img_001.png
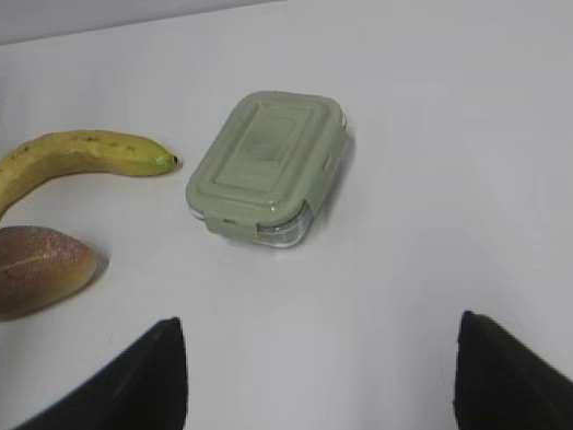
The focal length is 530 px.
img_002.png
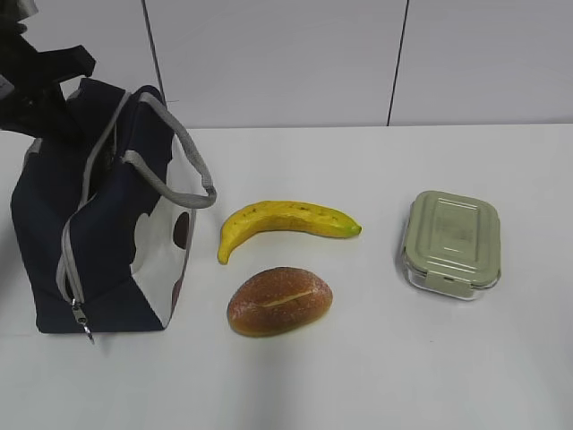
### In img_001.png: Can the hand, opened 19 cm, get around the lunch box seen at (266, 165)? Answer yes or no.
Yes.

